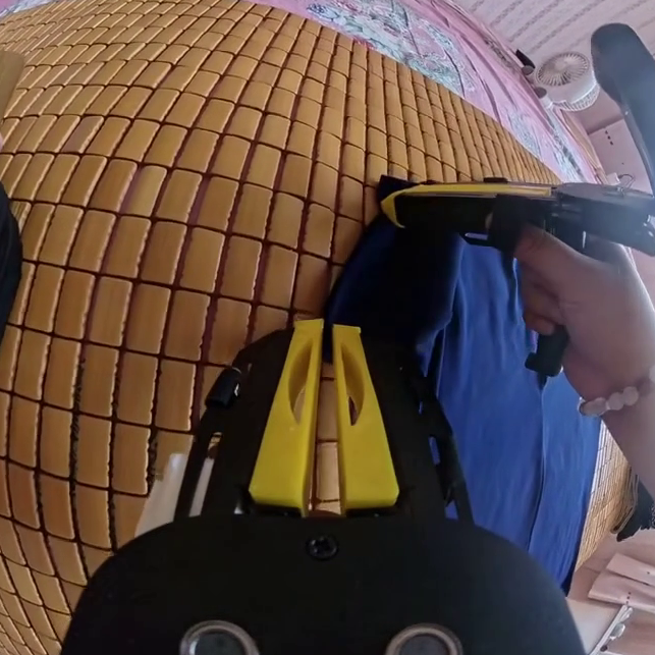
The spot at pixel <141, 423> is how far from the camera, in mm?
145 millimetres
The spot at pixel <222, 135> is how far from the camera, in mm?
190 millimetres
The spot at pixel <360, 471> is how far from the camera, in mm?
66 millimetres
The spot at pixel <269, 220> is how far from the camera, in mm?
195 millimetres
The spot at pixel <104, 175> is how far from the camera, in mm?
151 millimetres
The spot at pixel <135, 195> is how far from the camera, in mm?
160 millimetres
